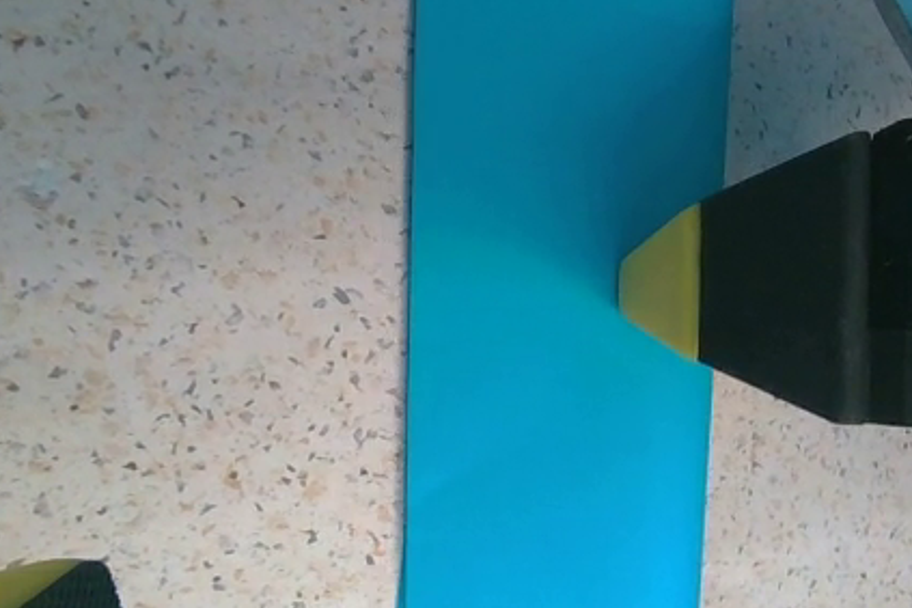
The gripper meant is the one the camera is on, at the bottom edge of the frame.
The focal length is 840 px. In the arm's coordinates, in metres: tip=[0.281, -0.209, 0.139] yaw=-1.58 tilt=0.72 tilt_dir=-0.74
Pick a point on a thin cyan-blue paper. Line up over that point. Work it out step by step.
Thin cyan-blue paper: pixel (572, 70)
Spot straight below the gripper: (257, 457)
Error right in the image ≈ 0.085 m
Error up in the image ≈ 0.106 m
Image right, in the arm's axes = (cos(yaw), sin(yaw)) = (cos(-1.58), sin(-1.58)) = (-0.009, -1.000)
Image up, in the arm's axes = (-sin(yaw), cos(yaw)) = (1.000, -0.009)
Move = error right × image right + error up × image up = 0.085 × (-0.009, -1.000) + 0.106 × (1.000, -0.009) = (0.105, -0.086) m
Target = tip + move = (0.281, -0.209) + (0.105, -0.086) = (0.386, -0.295) m
Distance to move = √(0.105² + (-0.086)²) = 0.136 m
Lined up to begin with (within 0.02 m)? 0.136 ≥ 0.02, so no
